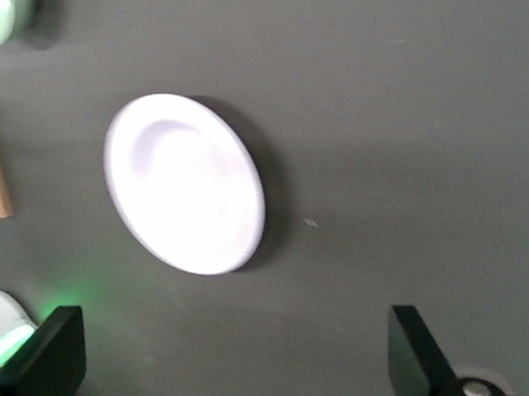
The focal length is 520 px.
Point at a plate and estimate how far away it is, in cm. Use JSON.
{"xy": [184, 183], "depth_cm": 62.5}
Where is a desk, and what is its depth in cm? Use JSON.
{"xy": [471, 58], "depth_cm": 42.3}
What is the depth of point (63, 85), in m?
0.697
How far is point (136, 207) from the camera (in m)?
0.652
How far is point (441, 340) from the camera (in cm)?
51.7
